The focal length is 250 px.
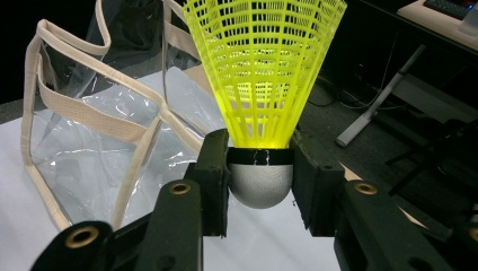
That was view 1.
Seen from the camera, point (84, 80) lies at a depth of 28.3 centimeters.
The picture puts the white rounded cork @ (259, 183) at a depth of 9.1 centimeters.
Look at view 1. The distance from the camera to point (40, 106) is 29.8 centimeters.
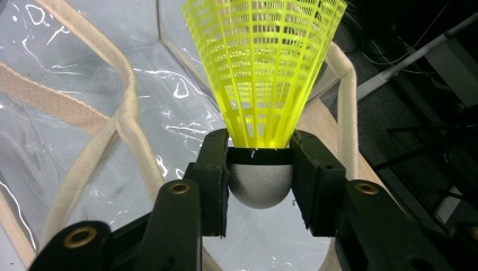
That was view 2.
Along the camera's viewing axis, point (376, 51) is 153.0 centimeters out.
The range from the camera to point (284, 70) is 8.6 centimeters.
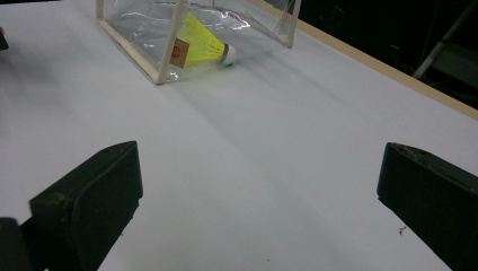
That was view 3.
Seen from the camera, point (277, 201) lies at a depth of 21.3 centimeters.
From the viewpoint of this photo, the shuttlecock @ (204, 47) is 31.7 centimeters away.
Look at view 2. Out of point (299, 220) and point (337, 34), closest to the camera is point (299, 220).
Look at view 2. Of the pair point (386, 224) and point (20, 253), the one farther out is point (20, 253).
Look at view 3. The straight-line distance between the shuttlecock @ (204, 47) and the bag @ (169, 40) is 5.1 centimeters.
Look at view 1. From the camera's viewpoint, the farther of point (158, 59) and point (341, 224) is point (158, 59).
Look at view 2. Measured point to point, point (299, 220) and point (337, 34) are 147.7 centimeters apart.
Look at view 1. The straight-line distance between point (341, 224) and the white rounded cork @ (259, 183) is 3.0 centimeters.
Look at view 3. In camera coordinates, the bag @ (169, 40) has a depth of 28.0 centimeters.
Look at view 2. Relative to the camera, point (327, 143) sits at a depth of 39.0 centimeters.
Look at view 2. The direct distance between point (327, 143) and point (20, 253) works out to 38.5 centimeters.
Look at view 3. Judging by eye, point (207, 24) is 44.3 centimeters from the camera.
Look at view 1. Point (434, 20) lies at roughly 88.6 centimeters from the camera.
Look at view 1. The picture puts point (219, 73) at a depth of 8.6 centimeters.
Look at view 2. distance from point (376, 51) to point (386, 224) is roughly 177.7 centimeters
